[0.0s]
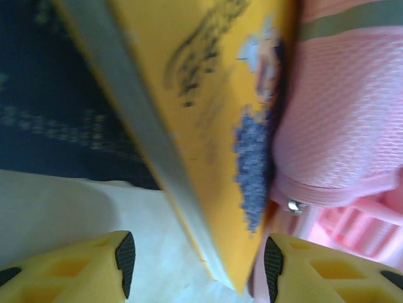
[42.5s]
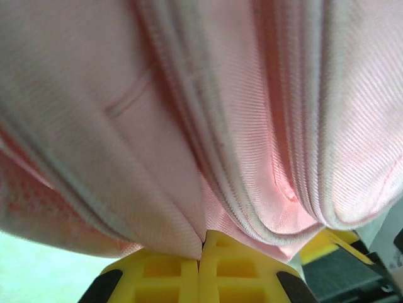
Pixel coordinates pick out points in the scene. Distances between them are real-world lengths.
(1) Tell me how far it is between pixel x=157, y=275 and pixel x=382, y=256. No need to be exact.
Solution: 79 cm.
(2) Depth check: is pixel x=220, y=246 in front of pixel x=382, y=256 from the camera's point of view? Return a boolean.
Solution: True
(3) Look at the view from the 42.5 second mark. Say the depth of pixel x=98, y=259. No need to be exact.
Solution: 16 cm.
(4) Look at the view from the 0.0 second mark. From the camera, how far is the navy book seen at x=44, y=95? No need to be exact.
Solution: 6 cm.
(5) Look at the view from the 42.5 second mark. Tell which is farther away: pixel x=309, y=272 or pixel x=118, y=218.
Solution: Pixel x=309, y=272.
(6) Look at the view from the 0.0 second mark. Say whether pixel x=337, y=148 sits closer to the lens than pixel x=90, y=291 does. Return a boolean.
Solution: False
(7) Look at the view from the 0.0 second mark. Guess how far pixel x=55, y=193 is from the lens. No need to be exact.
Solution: 8 cm.
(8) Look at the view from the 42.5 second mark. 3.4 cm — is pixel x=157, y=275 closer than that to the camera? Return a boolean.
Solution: False
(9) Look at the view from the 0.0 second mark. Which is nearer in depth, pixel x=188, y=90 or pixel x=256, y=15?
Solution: Pixel x=188, y=90.
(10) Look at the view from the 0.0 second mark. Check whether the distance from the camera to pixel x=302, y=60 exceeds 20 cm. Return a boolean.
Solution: False
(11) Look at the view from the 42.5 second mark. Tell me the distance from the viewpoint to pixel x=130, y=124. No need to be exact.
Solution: 6 cm.
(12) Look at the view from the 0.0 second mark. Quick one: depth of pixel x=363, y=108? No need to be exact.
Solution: 10 cm.
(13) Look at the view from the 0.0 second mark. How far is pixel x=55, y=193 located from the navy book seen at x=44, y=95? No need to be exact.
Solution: 3 cm.
